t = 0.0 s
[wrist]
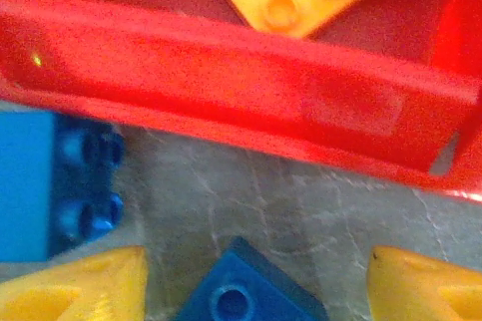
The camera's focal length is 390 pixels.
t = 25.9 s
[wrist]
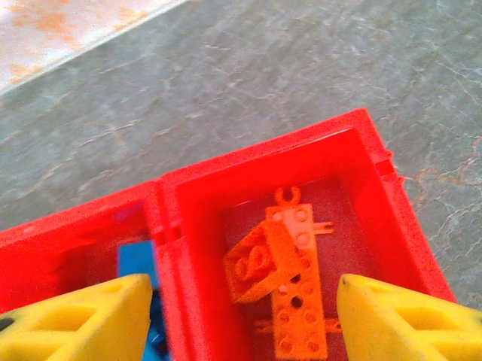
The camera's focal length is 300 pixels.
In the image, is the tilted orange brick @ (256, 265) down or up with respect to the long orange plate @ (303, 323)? up
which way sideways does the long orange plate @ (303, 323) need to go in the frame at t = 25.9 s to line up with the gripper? left
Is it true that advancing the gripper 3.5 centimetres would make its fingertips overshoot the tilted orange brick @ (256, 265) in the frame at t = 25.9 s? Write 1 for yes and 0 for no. 0
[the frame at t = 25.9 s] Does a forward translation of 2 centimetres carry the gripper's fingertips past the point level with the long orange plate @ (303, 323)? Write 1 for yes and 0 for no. 0
